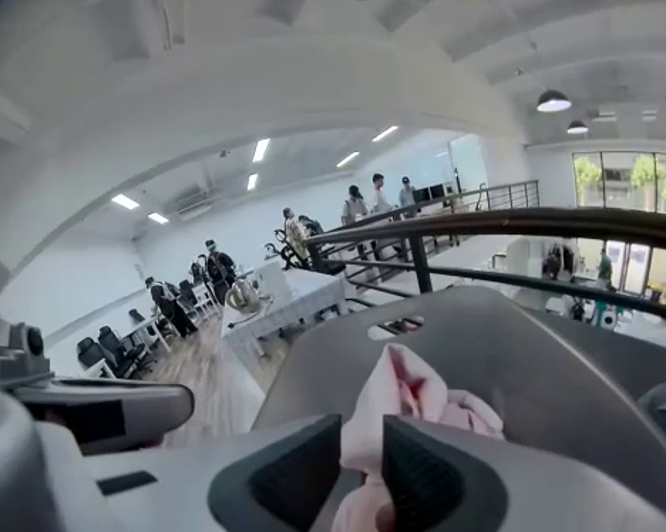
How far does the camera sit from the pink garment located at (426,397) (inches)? 8 inches.
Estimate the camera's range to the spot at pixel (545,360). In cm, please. That's 12 centimeters.
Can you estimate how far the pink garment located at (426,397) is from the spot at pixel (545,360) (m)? Close to 0.14 meters.
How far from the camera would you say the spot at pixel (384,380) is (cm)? Close to 22 centimeters.
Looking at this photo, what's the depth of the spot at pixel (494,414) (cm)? The camera is 20 centimeters from the spot at pixel (494,414).
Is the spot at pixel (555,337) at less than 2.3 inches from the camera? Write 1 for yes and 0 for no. 0
